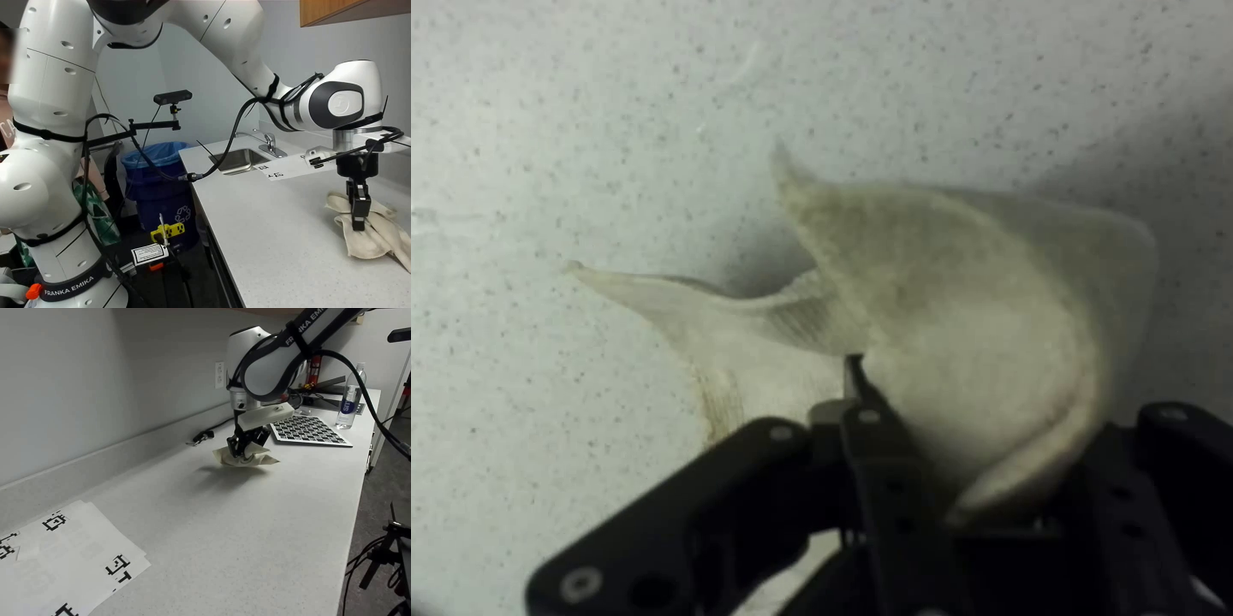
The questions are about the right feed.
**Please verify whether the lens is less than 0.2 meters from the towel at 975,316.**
yes

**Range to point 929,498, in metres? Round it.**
Depth: 0.10 meters.

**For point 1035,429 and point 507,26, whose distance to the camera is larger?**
The more distant is point 507,26.

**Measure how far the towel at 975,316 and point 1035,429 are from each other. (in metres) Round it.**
~0.03 meters

